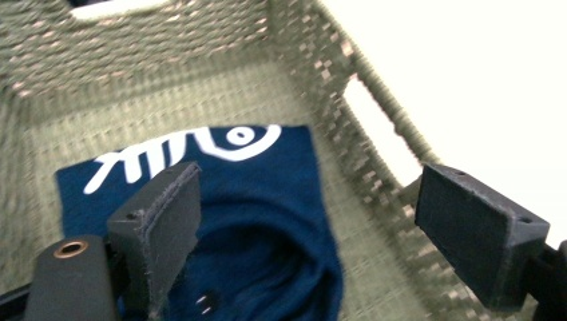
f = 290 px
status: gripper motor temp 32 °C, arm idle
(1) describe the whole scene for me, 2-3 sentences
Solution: A dark blue piece of fabric with a white printed design lies inside a woven grey-green basket. Two dark gripper fingers reach in from the lower left and the right. The area outside the basket at the upper right is plain bright white.
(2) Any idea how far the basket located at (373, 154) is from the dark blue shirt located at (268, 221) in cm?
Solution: 9.9 cm.
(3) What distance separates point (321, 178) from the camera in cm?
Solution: 26.6 cm.
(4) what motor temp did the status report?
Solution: 32 °C
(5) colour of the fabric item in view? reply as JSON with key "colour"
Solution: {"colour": "dark blue"}
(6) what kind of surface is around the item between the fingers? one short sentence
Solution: It's the inside of a woven, greyish-green basket.
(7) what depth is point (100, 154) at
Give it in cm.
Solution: 26.6 cm.
